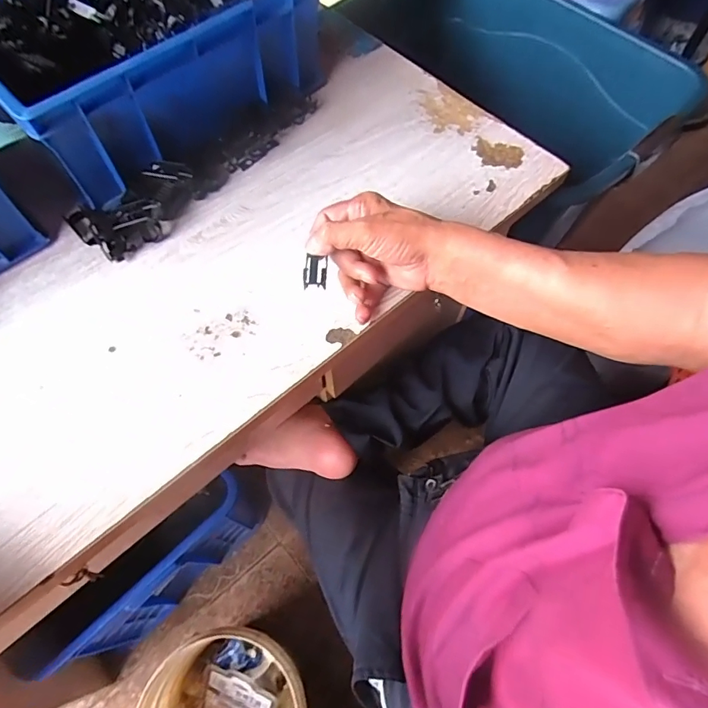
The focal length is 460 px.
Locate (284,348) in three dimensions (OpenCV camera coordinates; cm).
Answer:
(-6.4, -0.5, 42.8)

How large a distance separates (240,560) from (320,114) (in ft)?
3.041

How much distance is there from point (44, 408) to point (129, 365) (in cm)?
7.6

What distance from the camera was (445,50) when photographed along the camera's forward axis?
96.0 cm

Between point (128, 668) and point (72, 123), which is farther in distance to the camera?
point (128, 668)

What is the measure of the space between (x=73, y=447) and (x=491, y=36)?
99.0 centimetres

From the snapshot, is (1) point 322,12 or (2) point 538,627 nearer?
(2) point 538,627

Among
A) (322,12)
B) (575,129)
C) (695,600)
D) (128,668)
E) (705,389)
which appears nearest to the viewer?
(695,600)

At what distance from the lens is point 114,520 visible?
358 millimetres

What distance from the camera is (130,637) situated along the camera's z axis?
2.987ft

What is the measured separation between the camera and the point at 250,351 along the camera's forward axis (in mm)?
426

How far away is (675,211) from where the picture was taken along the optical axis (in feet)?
2.870

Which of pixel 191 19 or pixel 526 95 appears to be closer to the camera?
pixel 191 19

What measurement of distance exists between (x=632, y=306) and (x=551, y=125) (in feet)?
2.890

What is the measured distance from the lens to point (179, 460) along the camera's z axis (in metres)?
0.381

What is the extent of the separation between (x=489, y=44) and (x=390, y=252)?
784 mm

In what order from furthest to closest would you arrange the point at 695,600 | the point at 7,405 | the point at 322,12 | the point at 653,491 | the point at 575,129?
the point at 575,129 > the point at 322,12 > the point at 7,405 > the point at 653,491 > the point at 695,600

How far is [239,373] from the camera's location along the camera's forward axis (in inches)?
16.40

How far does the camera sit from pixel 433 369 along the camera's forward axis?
620 millimetres

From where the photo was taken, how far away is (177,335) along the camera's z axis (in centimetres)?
43.1

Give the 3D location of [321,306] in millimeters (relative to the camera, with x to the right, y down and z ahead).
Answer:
(-32, -46, 446)

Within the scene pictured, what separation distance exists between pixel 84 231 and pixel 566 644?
1.757ft

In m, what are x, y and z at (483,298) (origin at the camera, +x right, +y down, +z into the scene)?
(0.111, -0.048, 0.394)
